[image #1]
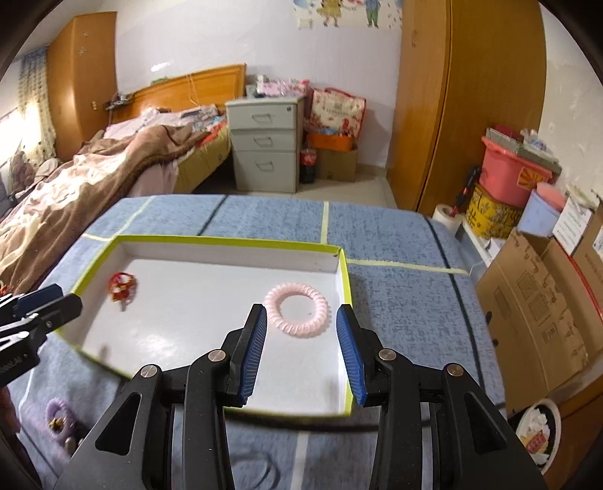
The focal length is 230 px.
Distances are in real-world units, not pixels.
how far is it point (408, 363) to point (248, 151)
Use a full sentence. Measured point to point, point (408, 363) and point (248, 151) are 52.6 in apart.
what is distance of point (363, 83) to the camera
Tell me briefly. The camera is separated from point (363, 83) by 47.5 in.
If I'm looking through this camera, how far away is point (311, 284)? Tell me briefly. The camera is separated from point (311, 284) by 8.7 in.
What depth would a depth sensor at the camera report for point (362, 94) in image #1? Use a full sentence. The z-distance from the camera to point (362, 94) in image #1 is 49.7 in.
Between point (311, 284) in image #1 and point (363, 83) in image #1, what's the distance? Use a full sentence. The vector from point (311, 284) in image #1 to point (363, 83) in image #1 has a length of 62.4 in.
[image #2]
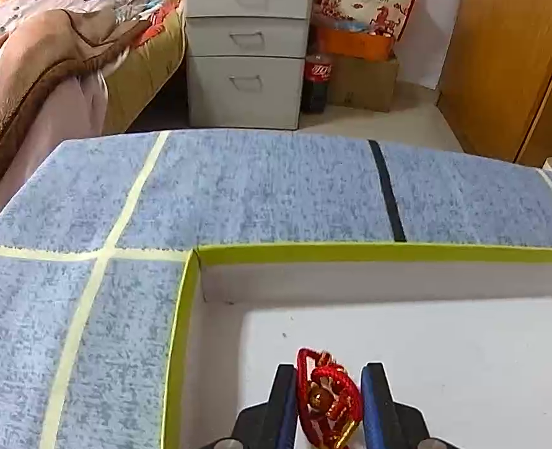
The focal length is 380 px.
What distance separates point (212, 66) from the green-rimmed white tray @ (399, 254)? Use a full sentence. Going straight from point (212, 66) to the green-rimmed white tray @ (399, 254) covers 45.4 in.
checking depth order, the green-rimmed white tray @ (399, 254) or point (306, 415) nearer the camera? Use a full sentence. Of the two, the green-rimmed white tray @ (399, 254) and point (306, 415), the one nearest the camera is point (306, 415).
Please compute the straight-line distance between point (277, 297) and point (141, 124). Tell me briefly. Point (277, 297) and point (141, 124) are 50.3 in apart.
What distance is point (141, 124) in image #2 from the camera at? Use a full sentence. The distance between the lens and point (141, 124) in image #2 is 50.3 in.
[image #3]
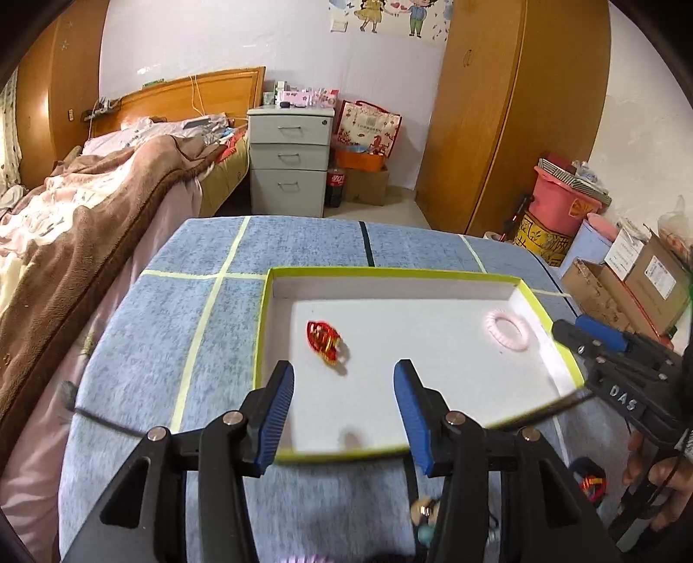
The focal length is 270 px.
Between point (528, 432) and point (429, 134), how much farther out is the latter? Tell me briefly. Relative to point (528, 432), point (429, 134) is further back by 51.7 in.
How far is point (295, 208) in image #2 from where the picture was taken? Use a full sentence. The z-distance from the camera to point (295, 208) in image #2 is 8.4 in.
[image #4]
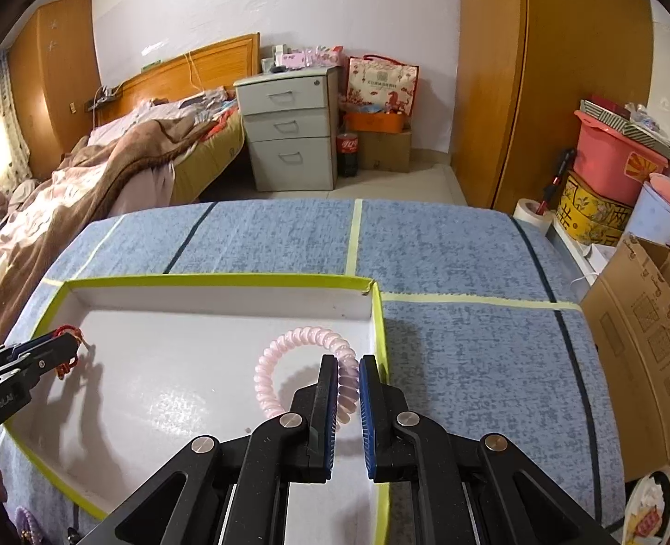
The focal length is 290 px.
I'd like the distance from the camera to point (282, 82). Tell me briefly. The depth of point (282, 82) is 37.1 in.
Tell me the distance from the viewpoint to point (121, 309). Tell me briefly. Point (121, 309) sits 7.2 in from the camera.
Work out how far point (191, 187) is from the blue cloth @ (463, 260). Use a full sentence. Going straight from point (191, 187) to the blue cloth @ (463, 260) covers 37.1 in.
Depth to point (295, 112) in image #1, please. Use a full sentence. Relative to the camera, point (295, 112) in image #1 sits at a depth of 40.8 in.
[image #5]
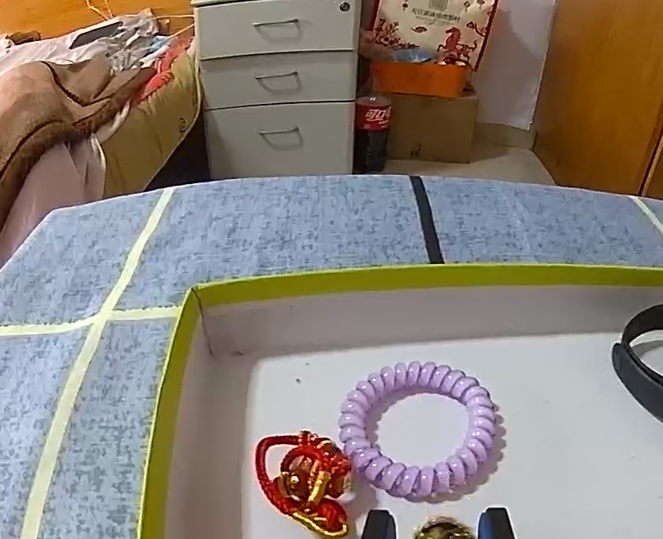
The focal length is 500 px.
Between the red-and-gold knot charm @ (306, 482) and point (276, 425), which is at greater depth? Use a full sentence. Of the red-and-gold knot charm @ (306, 482) and point (276, 425), the one farther from the camera is point (276, 425).
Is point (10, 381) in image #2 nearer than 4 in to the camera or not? no
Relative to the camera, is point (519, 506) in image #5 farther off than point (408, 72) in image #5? no
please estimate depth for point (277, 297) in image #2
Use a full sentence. Measured from the camera, point (277, 297) in image #2 is 6.4 in away.
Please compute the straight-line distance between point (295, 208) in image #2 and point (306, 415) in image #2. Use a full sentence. A string stretched from point (295, 208) in image #2 to point (306, 415) in image #2 would measure 5.1 in.
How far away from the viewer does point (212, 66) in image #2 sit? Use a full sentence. Point (212, 66) in image #2 appears at a camera distance of 45.2 in.
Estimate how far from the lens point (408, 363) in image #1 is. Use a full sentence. Along the camera's viewing axis, point (408, 363) in image #1 is 2.8 in out.
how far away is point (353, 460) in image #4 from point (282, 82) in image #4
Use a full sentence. Taking depth into account, point (282, 82) in image #4 and point (353, 460) in image #4 are 47.5 in apart.
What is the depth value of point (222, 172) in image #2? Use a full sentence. From the lens, point (222, 172) in image #2 is about 9.4 in away.
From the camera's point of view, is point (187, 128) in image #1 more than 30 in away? yes
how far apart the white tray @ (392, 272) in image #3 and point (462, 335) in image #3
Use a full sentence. From the white tray @ (392, 272) in image #3 to point (462, 335) in image #3 it is 3.5 in.
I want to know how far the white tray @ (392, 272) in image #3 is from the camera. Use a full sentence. Seen from the camera, the white tray @ (392, 272) in image #3 lies at a depth of 9.3 in.
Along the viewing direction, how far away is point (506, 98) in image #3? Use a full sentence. The range from the camera to point (506, 98) in image #3 is 24.3 in.
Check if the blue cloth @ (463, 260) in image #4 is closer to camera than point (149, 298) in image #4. no
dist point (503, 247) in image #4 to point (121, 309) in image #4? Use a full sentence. A string stretched from point (503, 247) in image #4 to point (121, 309) in image #4 would measure 12.5 in.
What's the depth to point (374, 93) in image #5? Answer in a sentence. The distance from the camera to point (374, 93) in image #5 comes out to 55.5 in.
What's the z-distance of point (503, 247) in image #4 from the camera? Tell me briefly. Point (503, 247) in image #4 is at a depth of 8.2 in.
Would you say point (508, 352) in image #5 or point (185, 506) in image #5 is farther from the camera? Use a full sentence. Between point (185, 506) in image #5 and point (508, 352) in image #5, the one that lies farther from the camera is point (508, 352) in image #5.
